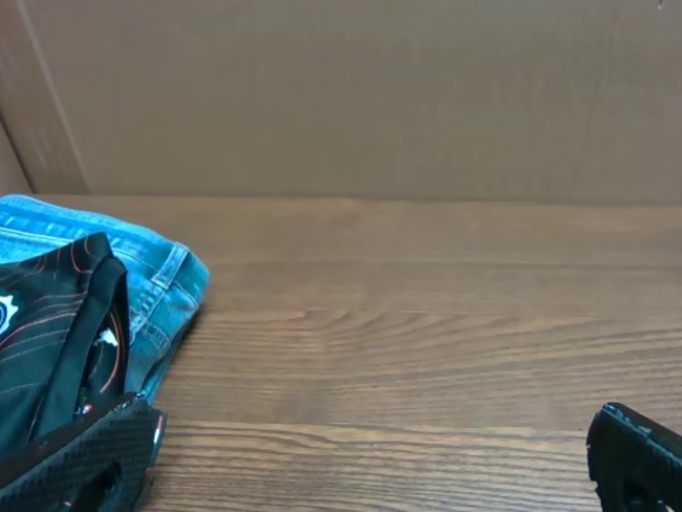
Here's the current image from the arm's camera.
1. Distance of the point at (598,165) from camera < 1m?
yes
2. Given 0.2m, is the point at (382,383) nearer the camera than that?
no
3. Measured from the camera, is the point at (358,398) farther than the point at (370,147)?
no
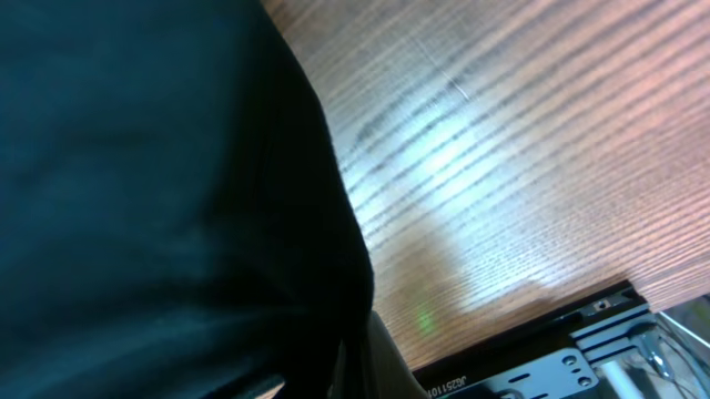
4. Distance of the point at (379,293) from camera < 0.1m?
no
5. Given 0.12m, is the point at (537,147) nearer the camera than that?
no
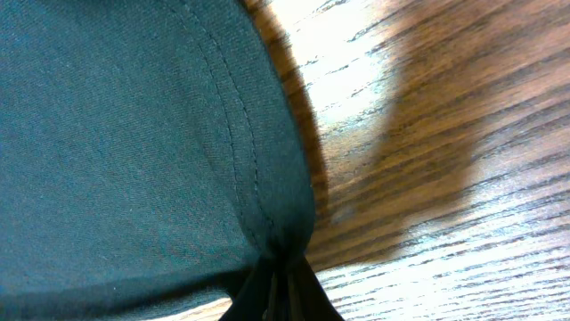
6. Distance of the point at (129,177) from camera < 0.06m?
no
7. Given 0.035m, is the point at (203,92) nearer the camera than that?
no
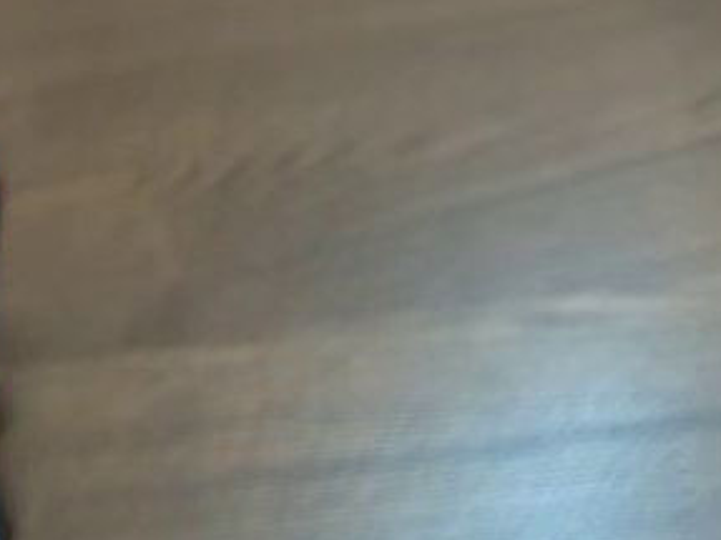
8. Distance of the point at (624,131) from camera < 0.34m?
no
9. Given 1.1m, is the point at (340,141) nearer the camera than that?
yes
